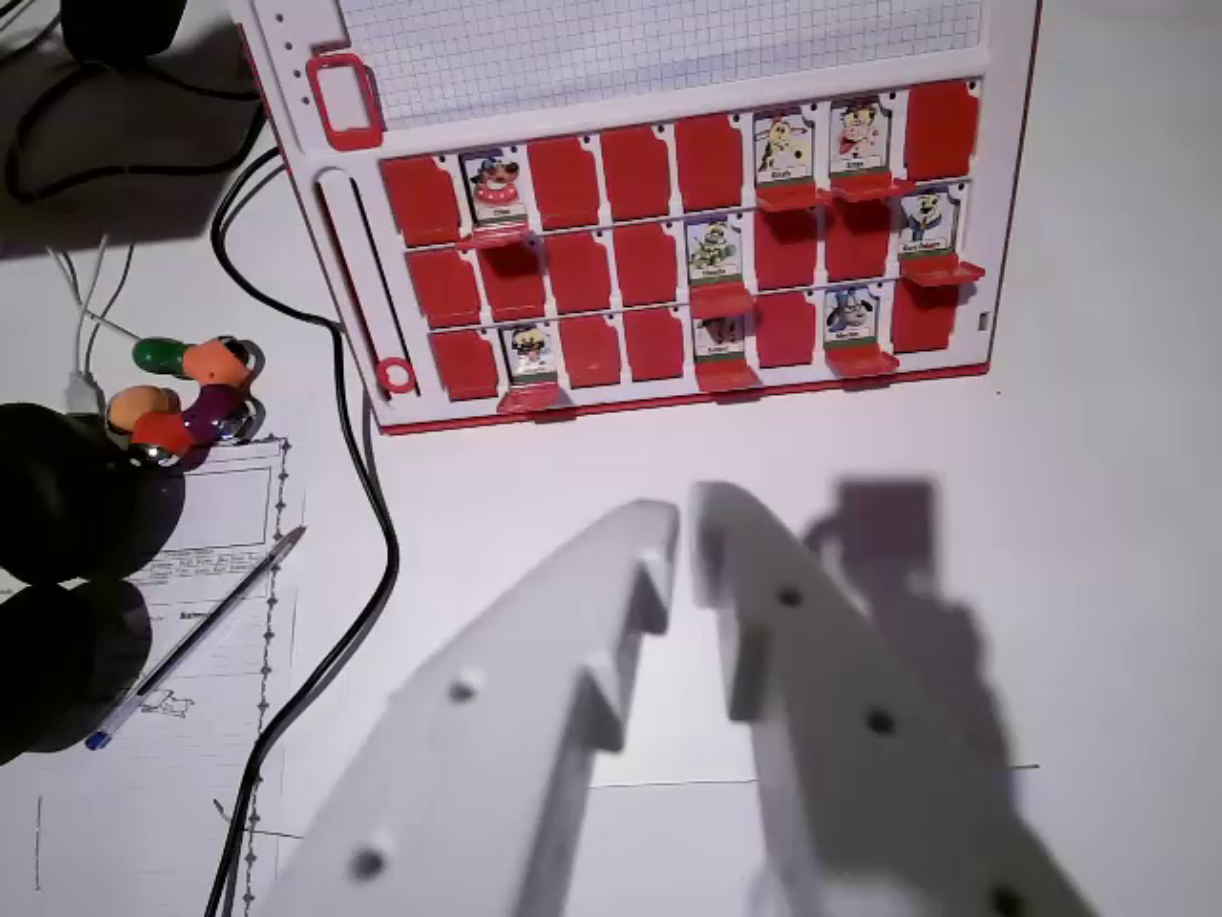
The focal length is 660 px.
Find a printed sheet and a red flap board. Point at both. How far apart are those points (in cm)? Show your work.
Printed sheet: pixel (220, 507), depth ~ 35.3 cm
Red flap board: pixel (392, 268), depth ~ 30.6 cm
Difference in the image plane ~ 15.7 cm
Depth difference = 35.3 - 30.6 = 4.7 cm
Straight-line distance = sqrt(difference in the image plane**2 + depth difference**2) = sqrt(15.7**2 + 4.7**2) = 16.4 cm
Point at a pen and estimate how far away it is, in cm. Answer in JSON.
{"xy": [191, 639], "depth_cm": 33.4}
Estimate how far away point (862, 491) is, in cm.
32.0
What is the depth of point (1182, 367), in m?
0.320
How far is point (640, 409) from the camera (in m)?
0.345
